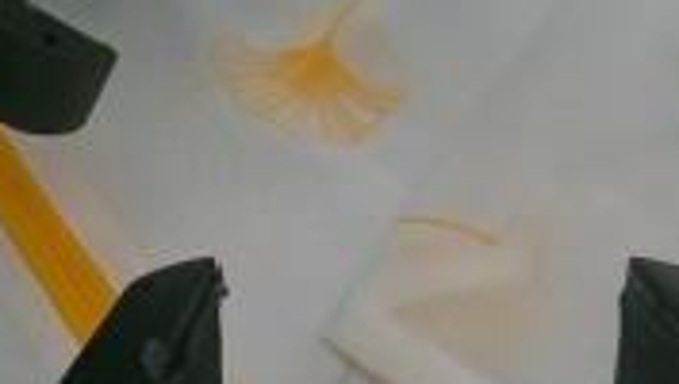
- please estimate depth for the spot at pixel [354, 232]
- 0.187 metres.
- Give the depth of the spot at pixel [554, 82] relative to the camera.
- 0.203 metres.
- Going by depth from the camera, is the spot at pixel [397, 117] the nearer one relative to the spot at pixel [496, 316]? Reply YES or NO.
- NO.
- Camera-to-spot at pixel [182, 94] range?
- 0.219 metres.
